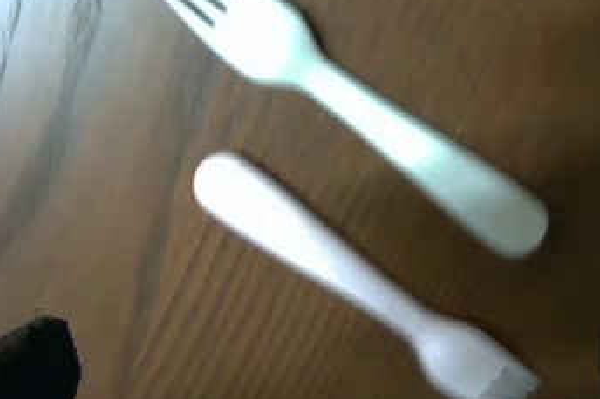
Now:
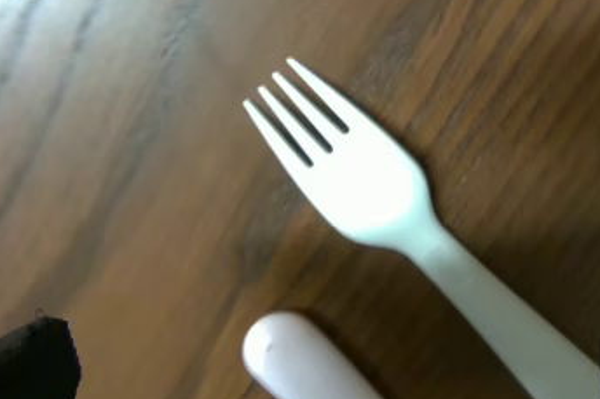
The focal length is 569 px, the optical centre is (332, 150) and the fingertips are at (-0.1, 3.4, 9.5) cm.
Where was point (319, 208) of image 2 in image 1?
[228, 60]
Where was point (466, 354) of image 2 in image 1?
[375, 170]
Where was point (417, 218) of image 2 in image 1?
[307, 56]
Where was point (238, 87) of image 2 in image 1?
out of view
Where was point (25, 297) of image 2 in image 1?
[22, 173]
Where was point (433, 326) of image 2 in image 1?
[343, 150]
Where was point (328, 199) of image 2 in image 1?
[233, 50]
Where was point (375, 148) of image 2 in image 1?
[260, 4]
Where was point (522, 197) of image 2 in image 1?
[391, 32]
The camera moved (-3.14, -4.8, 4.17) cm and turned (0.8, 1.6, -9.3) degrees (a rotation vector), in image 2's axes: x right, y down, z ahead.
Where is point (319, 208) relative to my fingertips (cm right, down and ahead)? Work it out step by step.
In image 1: (228, 60)
Lens distortion: small
Without the rotation = (228, 60) rotated by (-0.8, -1.6, 9.3) degrees = (227, 51)
Disparity in y = 51 - 208 = -157 px
Pixels from centre = 51 - 150 = -99 px
Depth = (focal length × move down - pixels from centre × move ahead) / disparity = (569 × (-4.8) - (-99) × 4.17) / (-157) = (-2731.2 - (-412.83)) / (-157) = -2318.37 / (-157) = 14.8 cm
Right of the camera = (x - centre x) × depth / focal length = (319 - 332) × 14.8 / 569 = -0.3 cm
Down from the camera = (y - centre y) × depth / focal length = (208 - 150) × 14.8 / 569 = 1.5 cm
From the fingertips = (right, down, depth) - fingertips = (-0.3, 1.5, 14.8) - (-0.1, 3.4, 9.5) = (-0.2, -1.9, 5.3) cm
Is that point where the fingertips would close? no
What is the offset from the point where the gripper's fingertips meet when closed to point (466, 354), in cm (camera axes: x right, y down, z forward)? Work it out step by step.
In image 1: (375, 170)
Lens distortion: small
Without the rotation = (375, 170) rotated by (-0.8, -1.6, 9.3) degrees = (355, 183)
Disparity in y = 183 - 354 = -171 px
Pixels from centre = 183 - 150 = 33 px
Depth = (focal length × move down - pixels from centre × move ahead) / disparity = (569 × (-4.8) - 33 × 4.17) / (-171) = (-2731.2 - 137.61) / (-171) = -2868.81 / (-171) = 16.8 cm
Right of the camera = (x - centre x) × depth / focal length = (466 - 332) × 16.8 / 569 = 4.0 cm
Down from the camera = (y - centre y) × depth / focal length = (354 - 150) × 16.8 / 569 = 6.0 cm
From the fingertips = (right, down, depth) - fingertips = (4.0, 6.0, 16.8) - (-0.1, 3.4, 9.5) = (4.1, 2.6, 7.3) cm
Is that point where the fingertips would close? no
